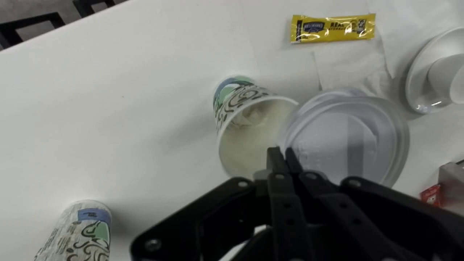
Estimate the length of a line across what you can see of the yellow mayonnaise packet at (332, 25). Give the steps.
Real size: about 2.5 cm
Opposite edges: (332, 17), (333, 40)
Apparent size = sqrt((333 - 332)^2 + (40 - 17)^2) = 23 px
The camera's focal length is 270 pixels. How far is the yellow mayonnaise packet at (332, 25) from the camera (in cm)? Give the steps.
Depth = focal length * real size / apparent size = 270 * 2.5 / 23 = 29.3 cm
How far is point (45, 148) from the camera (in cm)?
30.4
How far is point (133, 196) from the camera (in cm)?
36.4
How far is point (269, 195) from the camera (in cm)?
10.7
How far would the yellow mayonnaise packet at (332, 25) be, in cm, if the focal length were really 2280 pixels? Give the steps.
Depth = focal length * real size / apparent size = 2280 * 2.5 / 23 = 247.8 cm
